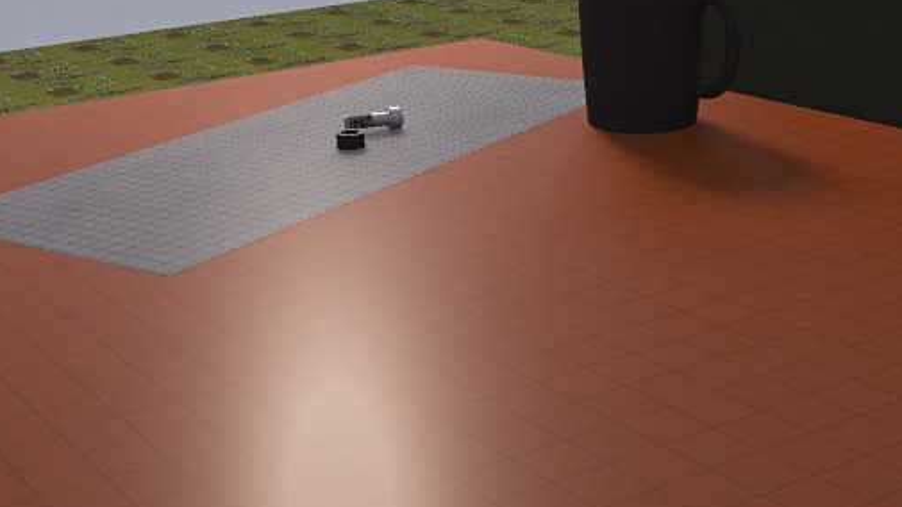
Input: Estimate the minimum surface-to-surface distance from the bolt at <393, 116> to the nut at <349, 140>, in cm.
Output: 2.1 centimeters.
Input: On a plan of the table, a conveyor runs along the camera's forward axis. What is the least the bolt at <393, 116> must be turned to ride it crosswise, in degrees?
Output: 21 degrees.
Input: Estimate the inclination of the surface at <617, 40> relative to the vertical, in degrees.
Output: 3 degrees.
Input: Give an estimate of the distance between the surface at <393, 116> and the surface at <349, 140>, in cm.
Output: 5.9 centimeters.
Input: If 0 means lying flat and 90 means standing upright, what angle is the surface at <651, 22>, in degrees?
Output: 88 degrees.
